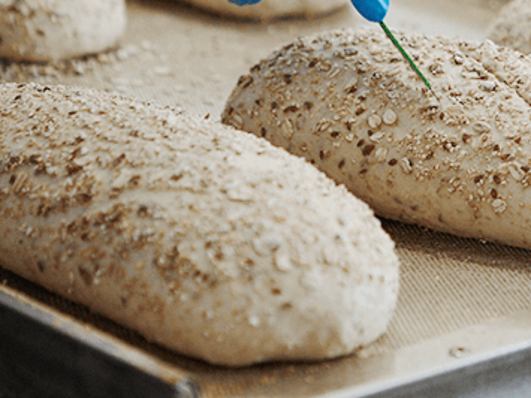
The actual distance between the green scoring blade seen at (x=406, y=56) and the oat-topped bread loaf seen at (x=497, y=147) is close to 0.07 m.
